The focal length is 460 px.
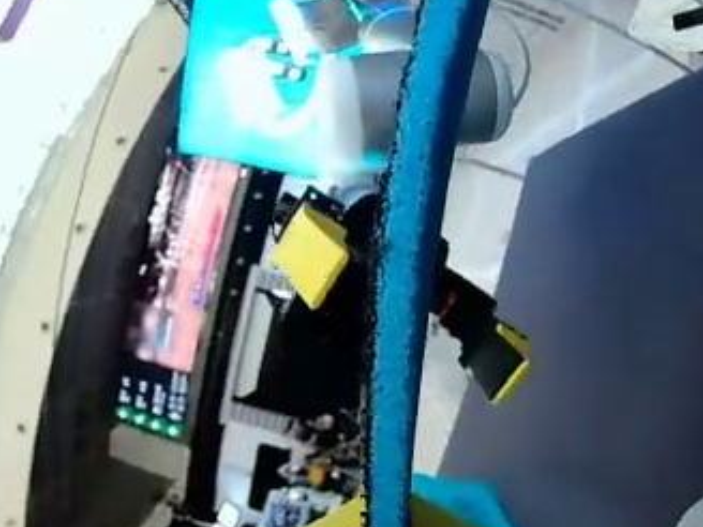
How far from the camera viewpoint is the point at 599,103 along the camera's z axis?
7.416 ft

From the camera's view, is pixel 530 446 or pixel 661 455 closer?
pixel 661 455

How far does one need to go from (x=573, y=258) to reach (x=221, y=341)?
6.471 meters

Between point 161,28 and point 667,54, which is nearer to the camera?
point 667,54

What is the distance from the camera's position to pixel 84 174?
4.865 m

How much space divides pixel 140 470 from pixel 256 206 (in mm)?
4682

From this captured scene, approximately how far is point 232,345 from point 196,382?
2.736ft

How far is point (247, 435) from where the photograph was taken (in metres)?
6.749

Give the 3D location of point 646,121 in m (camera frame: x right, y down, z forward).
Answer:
(0.388, -0.208, 0.499)

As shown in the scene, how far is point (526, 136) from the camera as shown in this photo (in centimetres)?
348.2

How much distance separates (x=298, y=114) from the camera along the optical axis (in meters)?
1.473

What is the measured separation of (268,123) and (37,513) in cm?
631.1

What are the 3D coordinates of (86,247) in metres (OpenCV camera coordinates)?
(-3.377, -0.304, 5.095)

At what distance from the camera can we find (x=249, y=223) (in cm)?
631.4

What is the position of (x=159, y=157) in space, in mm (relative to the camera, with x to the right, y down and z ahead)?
(-2774, -1589, 6054)

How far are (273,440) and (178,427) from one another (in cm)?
155.7

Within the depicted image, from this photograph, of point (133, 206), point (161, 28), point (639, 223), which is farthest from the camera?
point (133, 206)

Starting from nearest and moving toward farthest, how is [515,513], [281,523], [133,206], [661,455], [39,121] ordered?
[661,455] → [515,513] → [39,121] → [133,206] → [281,523]

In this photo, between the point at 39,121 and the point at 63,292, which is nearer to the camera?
the point at 39,121

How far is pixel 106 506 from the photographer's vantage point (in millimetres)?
5748

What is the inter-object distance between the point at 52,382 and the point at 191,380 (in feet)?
7.321

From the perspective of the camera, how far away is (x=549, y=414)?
0.560 metres

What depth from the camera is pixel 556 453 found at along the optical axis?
508 millimetres
